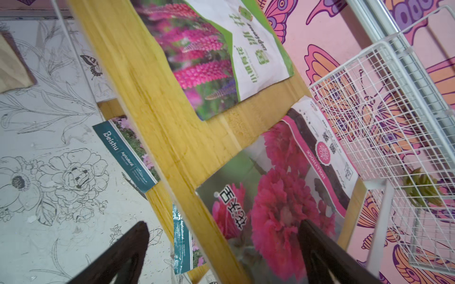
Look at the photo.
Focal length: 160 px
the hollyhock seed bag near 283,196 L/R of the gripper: right
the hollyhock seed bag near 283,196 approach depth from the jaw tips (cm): 3.5
